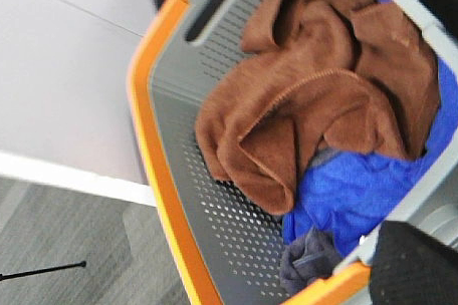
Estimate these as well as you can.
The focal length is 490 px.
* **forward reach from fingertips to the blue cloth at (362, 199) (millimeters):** 284
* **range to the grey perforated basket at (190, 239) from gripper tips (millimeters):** 322
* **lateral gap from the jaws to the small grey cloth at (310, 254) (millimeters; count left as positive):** -128
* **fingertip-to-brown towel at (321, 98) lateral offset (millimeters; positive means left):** -132
